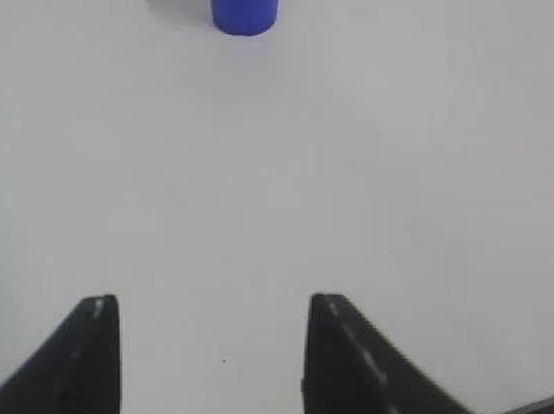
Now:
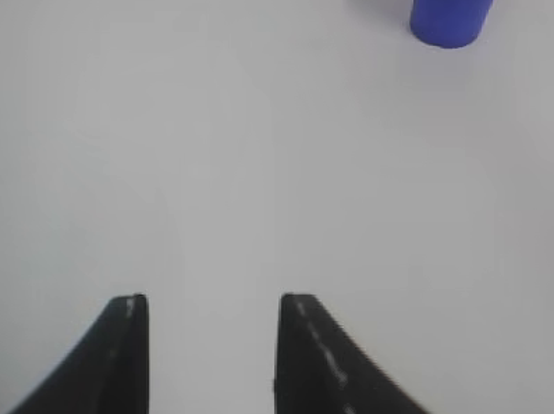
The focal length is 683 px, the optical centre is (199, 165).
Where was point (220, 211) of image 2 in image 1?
[70, 244]
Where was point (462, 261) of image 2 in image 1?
[309, 232]
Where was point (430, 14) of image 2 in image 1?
[229, 7]
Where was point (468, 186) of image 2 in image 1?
[298, 161]
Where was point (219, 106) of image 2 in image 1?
[45, 138]
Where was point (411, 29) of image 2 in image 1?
[215, 24]
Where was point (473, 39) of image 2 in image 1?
[272, 23]
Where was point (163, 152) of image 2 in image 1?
out of view
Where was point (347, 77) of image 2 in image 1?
[166, 82]
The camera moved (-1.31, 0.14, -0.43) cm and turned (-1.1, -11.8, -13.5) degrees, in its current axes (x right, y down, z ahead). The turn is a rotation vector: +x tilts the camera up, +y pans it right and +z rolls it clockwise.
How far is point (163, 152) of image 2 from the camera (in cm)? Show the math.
Match in image 1: out of view, so can't triangulate
Estimated depth ≈ 45.1 cm
